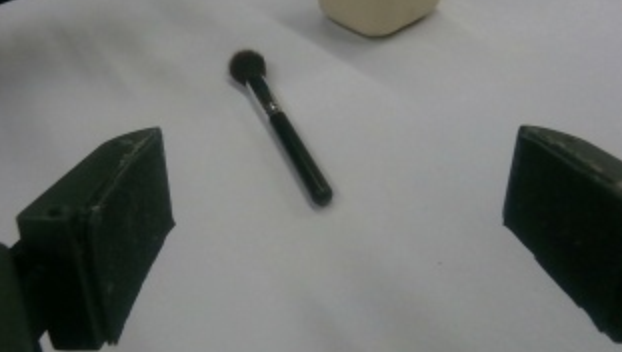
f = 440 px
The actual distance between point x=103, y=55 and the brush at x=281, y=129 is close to 21.4 cm.
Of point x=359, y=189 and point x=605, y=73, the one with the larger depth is point x=605, y=73.
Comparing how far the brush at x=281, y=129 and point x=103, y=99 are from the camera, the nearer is the brush at x=281, y=129.
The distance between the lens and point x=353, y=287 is 19.6 cm.
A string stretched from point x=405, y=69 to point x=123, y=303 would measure 26.7 cm.
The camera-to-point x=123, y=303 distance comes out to 7.9 cm.
